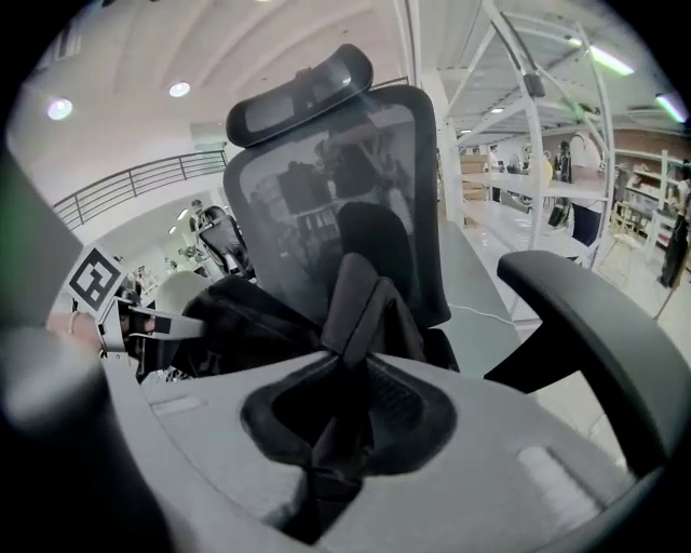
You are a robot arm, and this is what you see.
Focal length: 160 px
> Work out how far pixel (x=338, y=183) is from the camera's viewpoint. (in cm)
29.9 cm
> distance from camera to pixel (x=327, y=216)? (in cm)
32.5 cm
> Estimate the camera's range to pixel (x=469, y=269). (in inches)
51.4 in
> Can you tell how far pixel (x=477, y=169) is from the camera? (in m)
2.351 m
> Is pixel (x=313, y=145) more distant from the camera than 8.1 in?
yes
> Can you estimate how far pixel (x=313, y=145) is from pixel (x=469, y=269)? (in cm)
158.2 cm
